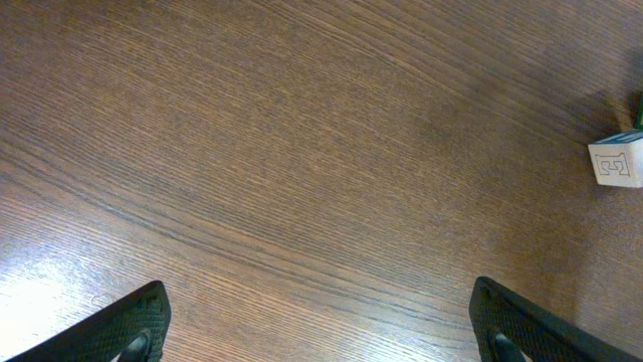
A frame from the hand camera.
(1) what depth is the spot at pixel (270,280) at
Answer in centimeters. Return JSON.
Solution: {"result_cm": 23}
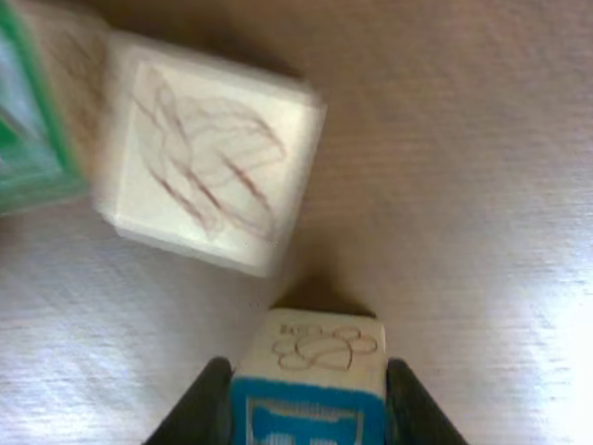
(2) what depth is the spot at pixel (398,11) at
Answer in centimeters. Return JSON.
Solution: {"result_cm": 9}
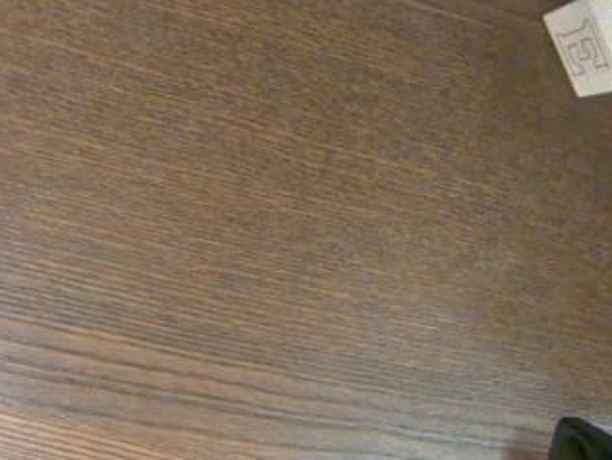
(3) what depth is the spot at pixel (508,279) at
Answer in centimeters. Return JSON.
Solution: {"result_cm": 23}
